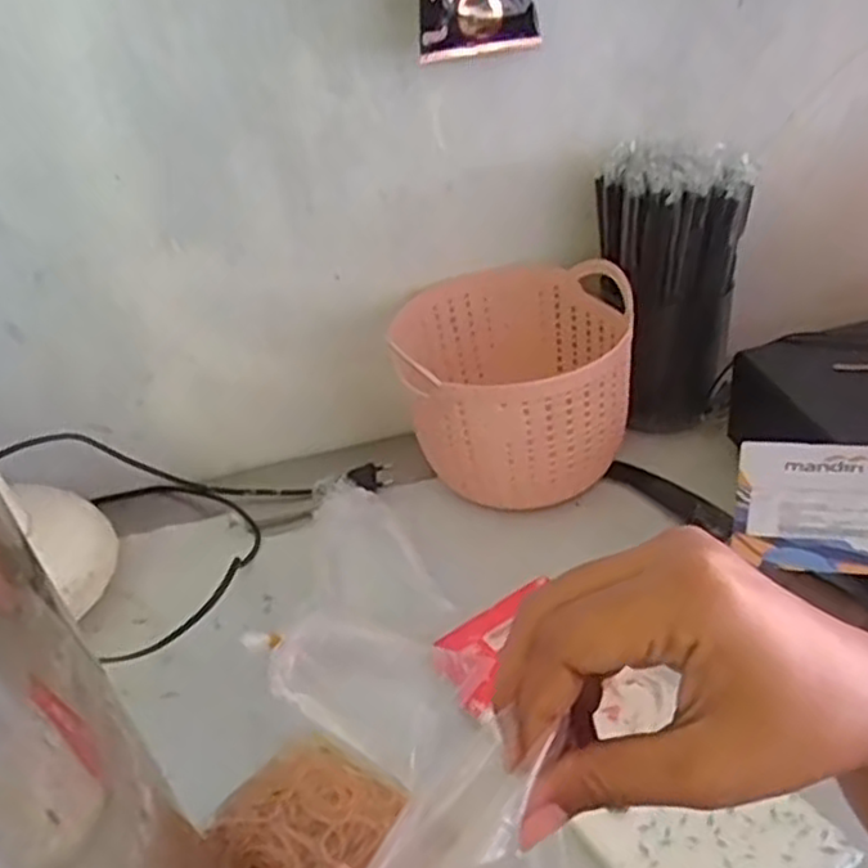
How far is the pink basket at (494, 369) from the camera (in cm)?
66.7
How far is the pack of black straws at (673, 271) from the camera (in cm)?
69.3
